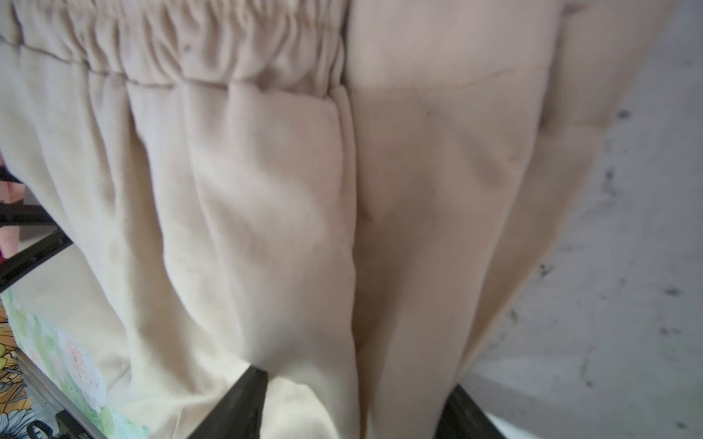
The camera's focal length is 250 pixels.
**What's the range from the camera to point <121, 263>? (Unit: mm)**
about 96 millimeters

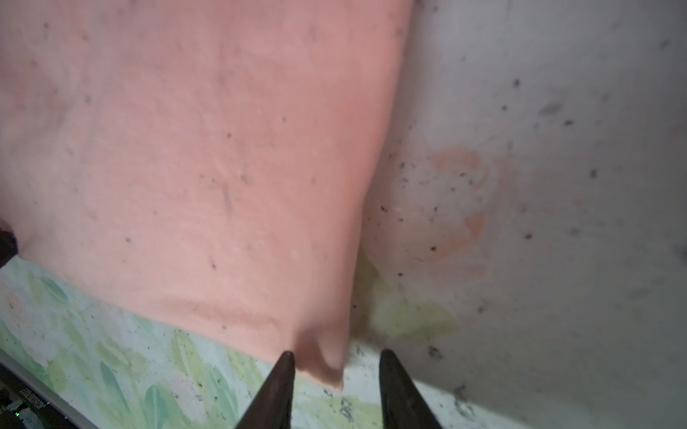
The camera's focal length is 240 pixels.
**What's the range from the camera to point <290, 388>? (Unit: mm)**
about 82 millimeters

